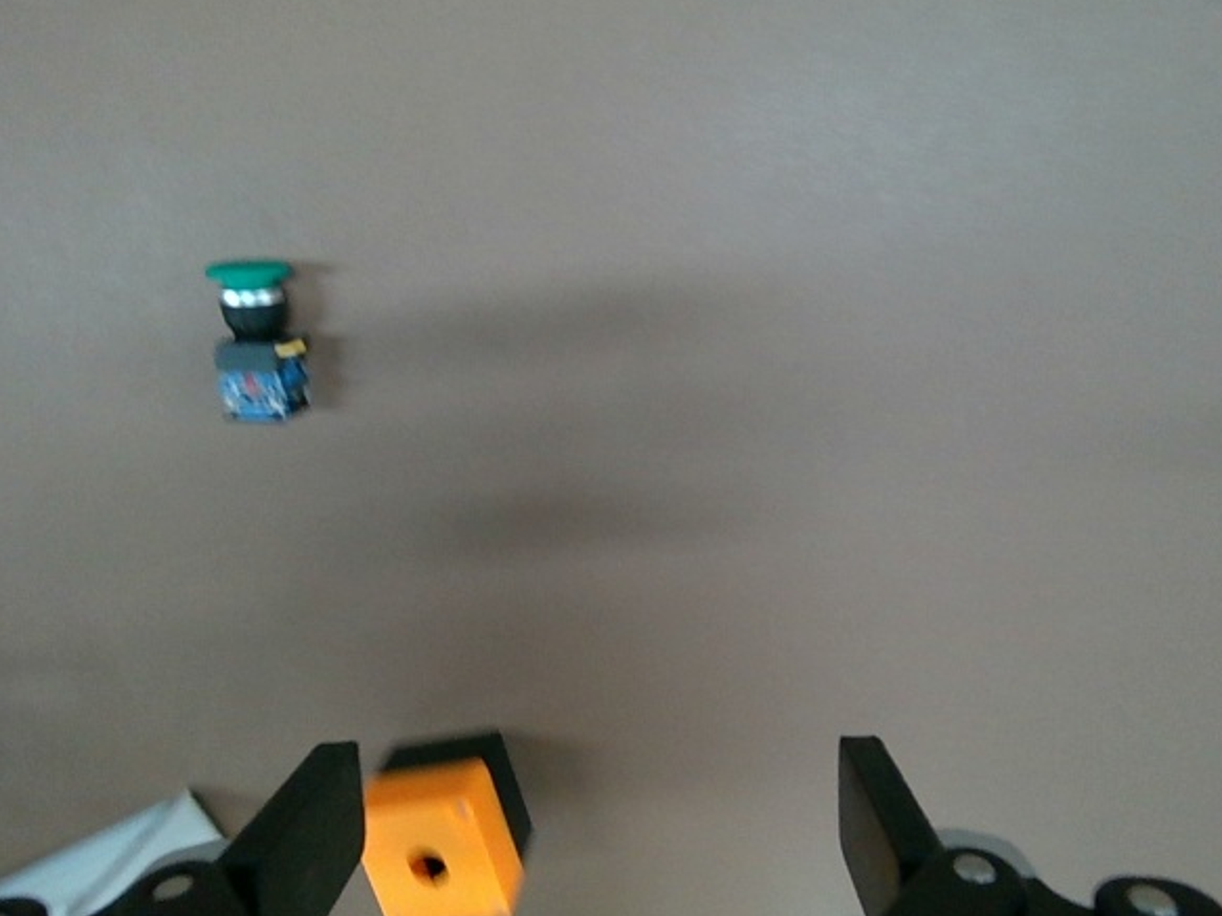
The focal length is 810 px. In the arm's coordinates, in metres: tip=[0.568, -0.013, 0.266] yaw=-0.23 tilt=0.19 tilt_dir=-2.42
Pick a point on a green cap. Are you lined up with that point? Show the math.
Green cap: at (242, 275)
Going straight down, the gripper lands at: (686, 434)
Gap right in the image: about -0.218 m
Gap up in the image: about 0.083 m
Image right, in the arm's axes = (cos(yaw), sin(yaw)) = (cos(-0.23), sin(-0.23)) = (0.974, -0.228)
Image up, in the arm's axes = (-sin(yaw), cos(yaw)) = (0.228, 0.974)
Move = gap right * image right + gap up * image up = -0.218 * (0.974, -0.228) + 0.083 * (0.228, 0.974) = (-0.193, 0.131) m
New position = tip + move = (0.568, -0.013) + (-0.193, 0.131) = (0.375, 0.118) m
Length of the move = sqrt((-0.193)^2 + 0.131^2) = 0.233 m
Lined up (within 0.02 m)? 0.233 >= 0.02, so no
